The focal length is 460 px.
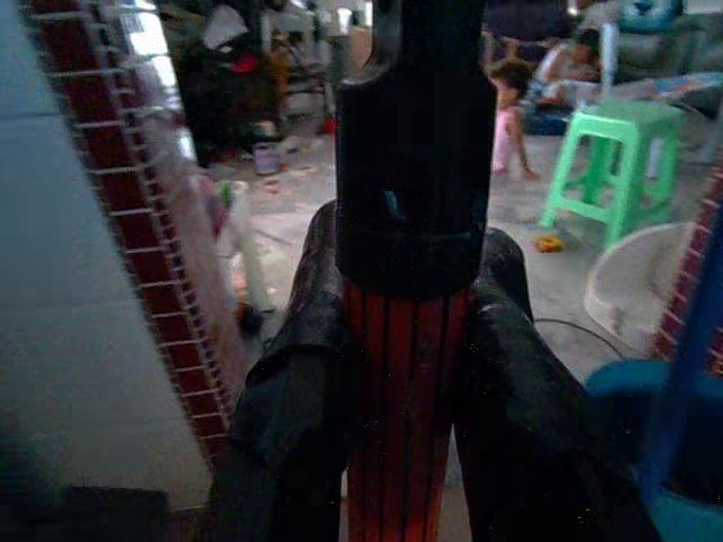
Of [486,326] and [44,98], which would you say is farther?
[44,98]

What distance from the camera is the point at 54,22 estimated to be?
44.5cm

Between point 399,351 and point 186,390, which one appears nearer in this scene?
point 399,351

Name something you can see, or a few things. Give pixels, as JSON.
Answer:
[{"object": "black end cap", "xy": [411, 169]}]

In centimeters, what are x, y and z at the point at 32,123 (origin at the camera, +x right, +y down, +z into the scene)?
(-35.7, -15.6, 49.5)

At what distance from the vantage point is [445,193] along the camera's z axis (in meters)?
0.060

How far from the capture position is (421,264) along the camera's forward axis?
0.063 m

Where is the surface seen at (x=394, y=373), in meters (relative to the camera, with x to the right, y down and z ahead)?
(0.005, 0.016, 0.072)

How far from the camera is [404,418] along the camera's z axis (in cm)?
7.8

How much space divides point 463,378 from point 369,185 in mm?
35

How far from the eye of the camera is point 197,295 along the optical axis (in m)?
0.632

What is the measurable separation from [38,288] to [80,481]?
423 millimetres

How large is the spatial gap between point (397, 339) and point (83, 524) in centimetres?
98.9

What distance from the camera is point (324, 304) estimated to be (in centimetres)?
7.4

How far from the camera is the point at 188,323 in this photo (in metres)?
0.636

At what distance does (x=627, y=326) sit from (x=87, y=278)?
1.179 meters

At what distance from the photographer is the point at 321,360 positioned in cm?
6.3

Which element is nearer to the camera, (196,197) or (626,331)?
(196,197)
